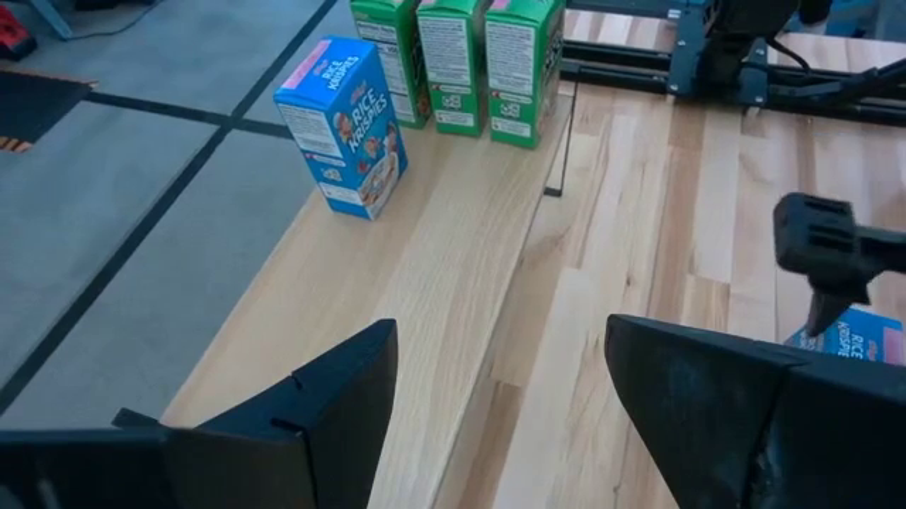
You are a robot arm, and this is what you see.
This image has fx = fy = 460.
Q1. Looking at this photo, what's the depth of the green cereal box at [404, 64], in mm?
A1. 385 millimetres.

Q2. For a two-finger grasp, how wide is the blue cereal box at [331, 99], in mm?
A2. 76 millimetres.

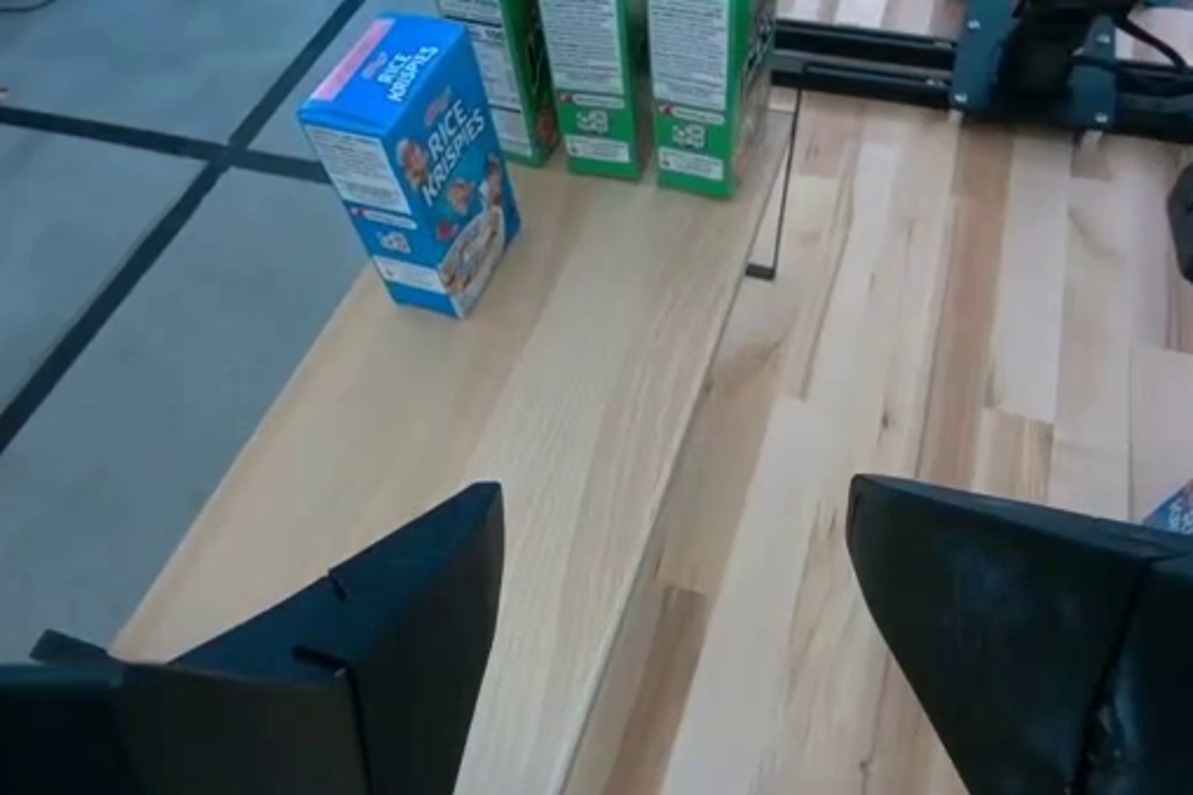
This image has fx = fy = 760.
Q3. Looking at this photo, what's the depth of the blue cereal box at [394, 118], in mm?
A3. 294 millimetres.

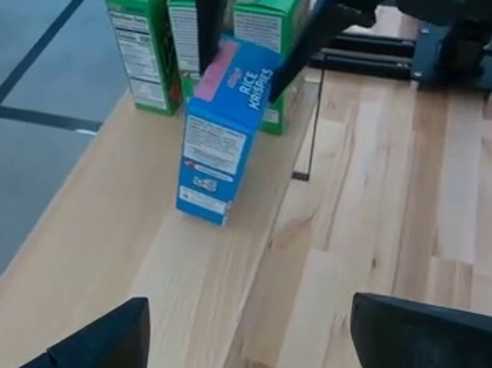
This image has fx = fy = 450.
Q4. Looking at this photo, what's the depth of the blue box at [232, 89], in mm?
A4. 272 millimetres.

